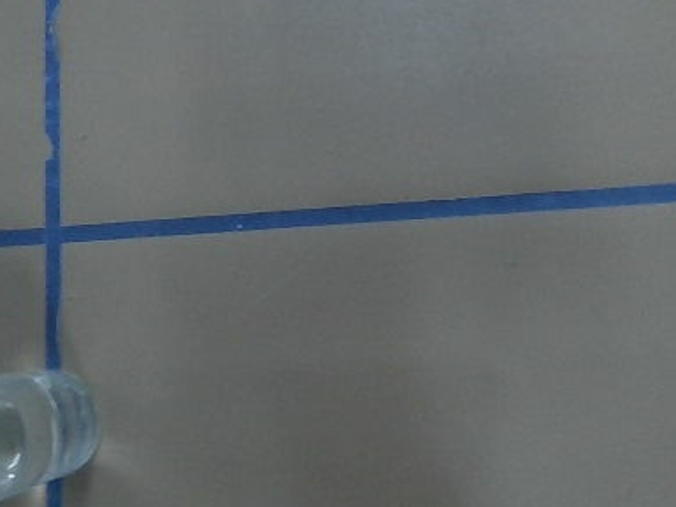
The scene depth at point <179, 362> is 0.457 m.
In this image, the depth of point <13, 190> is roughly 0.477 m.
Point <531, 297> appears at a camera distance of 0.436 m.
The z-distance from the camera to point <188, 134> is 0.465 m.
